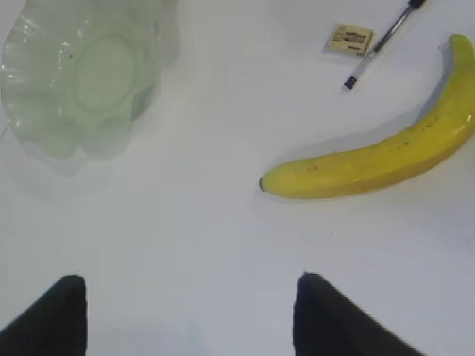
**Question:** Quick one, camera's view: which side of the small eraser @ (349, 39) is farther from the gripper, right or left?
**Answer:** right

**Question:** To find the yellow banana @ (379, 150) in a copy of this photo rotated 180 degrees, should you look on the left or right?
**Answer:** left

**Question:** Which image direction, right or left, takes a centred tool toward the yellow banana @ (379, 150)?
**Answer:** right

